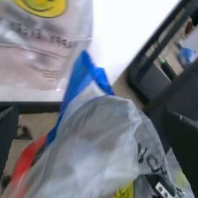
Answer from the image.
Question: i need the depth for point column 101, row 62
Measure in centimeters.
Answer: 64.5 cm.

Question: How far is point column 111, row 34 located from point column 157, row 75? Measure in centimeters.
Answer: 98.8 cm.

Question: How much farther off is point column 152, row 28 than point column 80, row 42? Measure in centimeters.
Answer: 25.2 cm.

